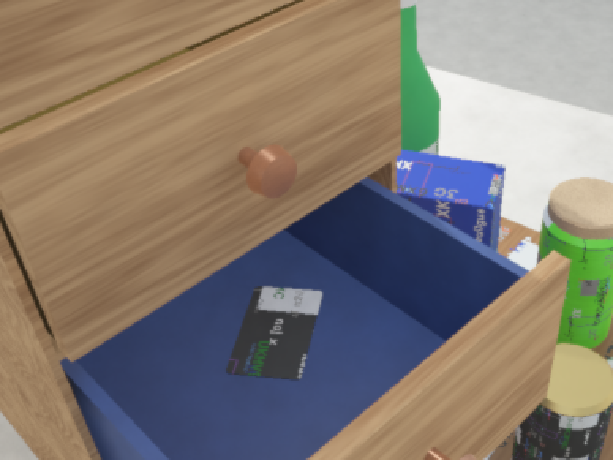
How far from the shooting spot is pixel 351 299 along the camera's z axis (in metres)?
0.611

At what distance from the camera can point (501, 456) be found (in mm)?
658

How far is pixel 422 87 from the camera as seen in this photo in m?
0.709

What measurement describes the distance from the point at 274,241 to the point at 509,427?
0.255 meters

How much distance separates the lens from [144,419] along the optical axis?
1.785 ft

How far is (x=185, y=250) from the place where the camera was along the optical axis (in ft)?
1.401

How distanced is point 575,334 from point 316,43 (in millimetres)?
422

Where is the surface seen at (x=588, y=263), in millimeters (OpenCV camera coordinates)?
(235, 28, 654)

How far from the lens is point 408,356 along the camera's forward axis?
0.564 meters

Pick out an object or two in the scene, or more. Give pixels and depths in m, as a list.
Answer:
- card (275, 334): 0.590 m
- jar (593, 248): 0.644 m

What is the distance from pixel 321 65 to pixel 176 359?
255 mm

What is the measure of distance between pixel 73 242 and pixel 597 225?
16.89 inches

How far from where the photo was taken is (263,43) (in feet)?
1.302

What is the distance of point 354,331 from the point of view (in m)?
0.586

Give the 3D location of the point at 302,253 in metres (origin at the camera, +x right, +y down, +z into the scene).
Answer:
(-0.003, 0.019, 0.655)
